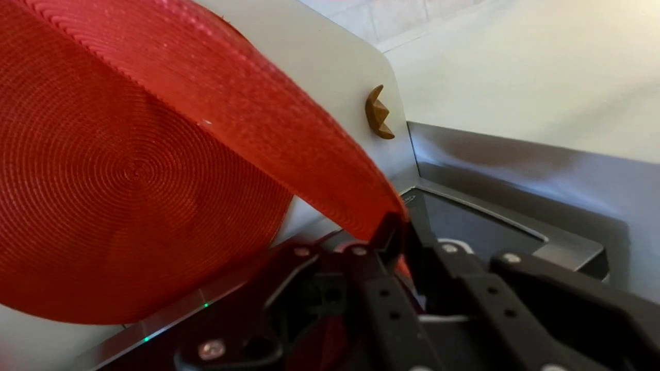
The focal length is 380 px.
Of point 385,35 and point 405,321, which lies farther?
point 385,35

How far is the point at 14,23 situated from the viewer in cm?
31.6

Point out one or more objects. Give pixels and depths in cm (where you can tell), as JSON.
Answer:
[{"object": "matching mat", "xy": [134, 232], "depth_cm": 41.1}, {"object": "pale white counter", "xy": [325, 62], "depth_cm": 47.6}, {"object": "round red-orange woven mat", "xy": [247, 113]}]

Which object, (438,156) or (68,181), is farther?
(438,156)

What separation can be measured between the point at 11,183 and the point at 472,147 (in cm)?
48.3

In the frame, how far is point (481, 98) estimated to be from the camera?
0.530 meters

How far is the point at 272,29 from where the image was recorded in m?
0.435

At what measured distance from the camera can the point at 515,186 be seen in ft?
1.435

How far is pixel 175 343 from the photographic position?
14.95 inches

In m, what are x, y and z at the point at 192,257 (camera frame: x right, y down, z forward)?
(-0.165, 0.083, 0.448)

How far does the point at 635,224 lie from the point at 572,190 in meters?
0.058

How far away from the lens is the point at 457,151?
49.3cm

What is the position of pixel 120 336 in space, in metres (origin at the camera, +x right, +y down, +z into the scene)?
(-0.230, 0.163, 0.413)

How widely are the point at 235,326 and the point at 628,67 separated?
569 millimetres

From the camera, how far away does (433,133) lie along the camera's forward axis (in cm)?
51.4

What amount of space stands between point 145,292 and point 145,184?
12.8 centimetres

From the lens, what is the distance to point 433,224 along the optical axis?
16.77 inches
